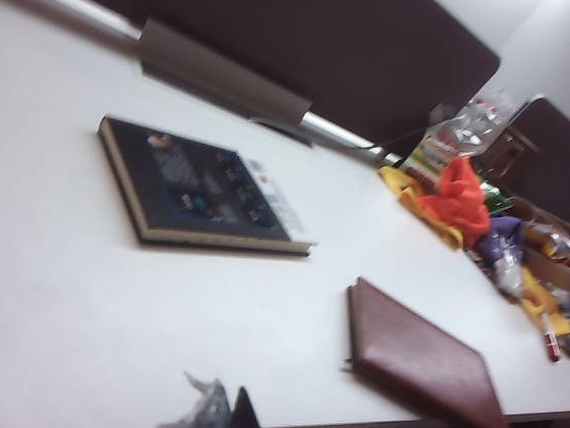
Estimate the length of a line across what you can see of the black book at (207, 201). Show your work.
Physical size ≈ 23.8 cm
Opposite edges: (115, 175), (300, 228)
Size in pixels = √((300 − 115)² + (228 − 175)²) = 192 px
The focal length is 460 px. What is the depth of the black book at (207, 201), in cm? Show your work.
Depth = focal length × physical size / size in pixels = 460 × 23.8 / 192 = 57.0 cm
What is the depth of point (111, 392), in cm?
32.2
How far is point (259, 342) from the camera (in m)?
0.441
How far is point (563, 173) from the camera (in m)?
1.521
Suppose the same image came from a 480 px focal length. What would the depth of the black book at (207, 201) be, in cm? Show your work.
Depth = focal length × physical size / size in pixels = 480 × 23.8 / 192 = 59.5 cm
